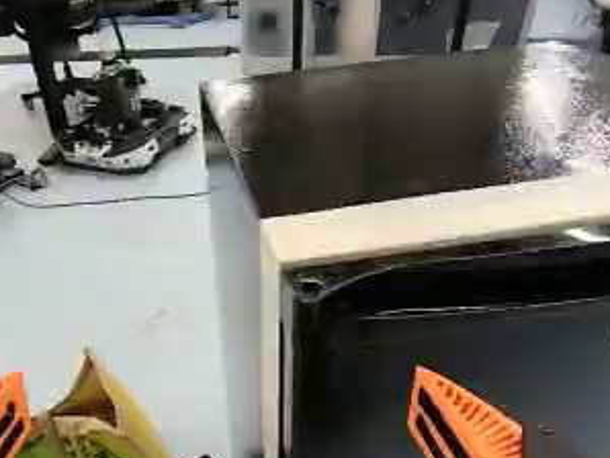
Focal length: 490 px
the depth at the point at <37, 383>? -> Around 3.6ft.
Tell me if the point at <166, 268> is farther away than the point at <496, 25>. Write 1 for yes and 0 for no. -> 0
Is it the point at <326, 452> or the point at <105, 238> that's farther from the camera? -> The point at <105, 238>.
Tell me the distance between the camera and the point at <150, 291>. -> Around 4.7ft.
